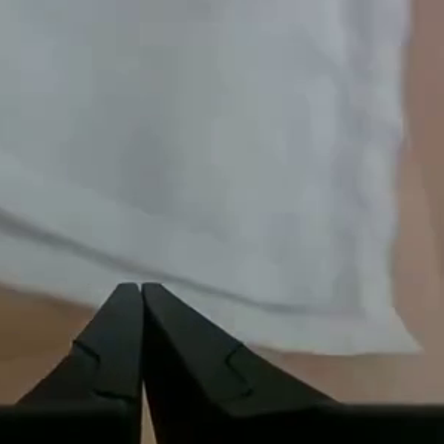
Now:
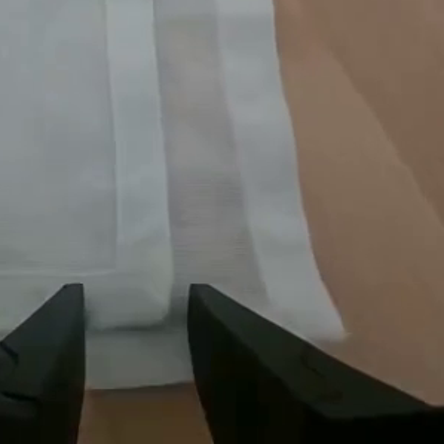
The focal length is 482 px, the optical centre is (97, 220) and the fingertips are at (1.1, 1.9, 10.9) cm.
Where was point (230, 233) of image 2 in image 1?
[344, 264]
